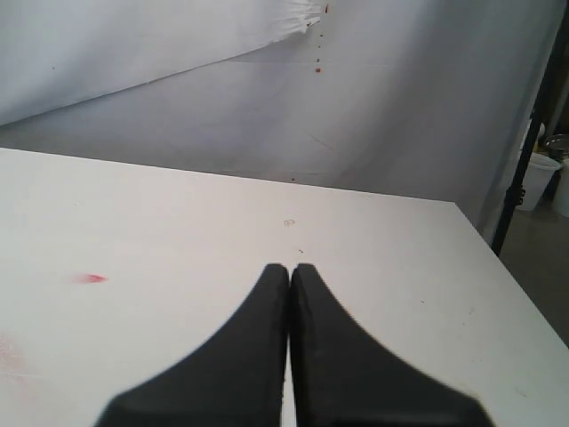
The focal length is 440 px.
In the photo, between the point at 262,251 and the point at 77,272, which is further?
the point at 262,251

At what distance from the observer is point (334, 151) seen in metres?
1.003

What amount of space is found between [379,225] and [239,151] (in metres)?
0.462

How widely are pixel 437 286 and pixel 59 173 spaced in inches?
21.33

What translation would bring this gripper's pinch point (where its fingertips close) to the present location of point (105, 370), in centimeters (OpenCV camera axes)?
(-14.2, 10.4, 23.0)

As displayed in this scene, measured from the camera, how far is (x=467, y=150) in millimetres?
1005

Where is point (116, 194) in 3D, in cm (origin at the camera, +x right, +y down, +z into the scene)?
(-23.1, -0.3, 61.0)

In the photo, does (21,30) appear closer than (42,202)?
No

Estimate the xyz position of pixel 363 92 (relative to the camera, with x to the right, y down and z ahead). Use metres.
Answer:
(0.172, -0.223, 0.947)

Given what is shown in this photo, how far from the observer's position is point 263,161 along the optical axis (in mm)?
1012

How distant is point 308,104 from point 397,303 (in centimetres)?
58.0

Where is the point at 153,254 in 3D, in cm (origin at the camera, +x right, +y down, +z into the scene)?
(-14.7, 6.6, 49.8)

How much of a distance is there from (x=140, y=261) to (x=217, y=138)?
1.782 feet

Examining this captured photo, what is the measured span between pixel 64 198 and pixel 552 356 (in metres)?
0.593

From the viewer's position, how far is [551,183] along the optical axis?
2.692 m

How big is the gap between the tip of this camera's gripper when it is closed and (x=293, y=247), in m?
0.430

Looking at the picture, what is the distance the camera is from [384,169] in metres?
1.024

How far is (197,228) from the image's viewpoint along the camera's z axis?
561 mm

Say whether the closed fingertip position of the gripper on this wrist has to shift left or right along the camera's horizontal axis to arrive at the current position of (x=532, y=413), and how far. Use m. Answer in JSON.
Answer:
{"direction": "right", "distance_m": 0.207}

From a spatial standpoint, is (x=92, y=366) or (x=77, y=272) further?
(x=77, y=272)

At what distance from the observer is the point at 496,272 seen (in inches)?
22.18

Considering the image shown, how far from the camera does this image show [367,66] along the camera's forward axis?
0.923 m

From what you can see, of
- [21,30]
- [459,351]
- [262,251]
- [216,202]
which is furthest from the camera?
[21,30]

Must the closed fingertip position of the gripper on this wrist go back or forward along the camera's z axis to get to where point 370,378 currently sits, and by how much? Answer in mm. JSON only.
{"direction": "back", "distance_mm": 57}

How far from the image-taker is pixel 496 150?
100.5 cm

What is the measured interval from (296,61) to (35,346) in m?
0.725

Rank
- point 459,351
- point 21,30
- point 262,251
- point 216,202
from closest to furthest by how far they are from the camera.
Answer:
point 459,351 → point 262,251 → point 216,202 → point 21,30
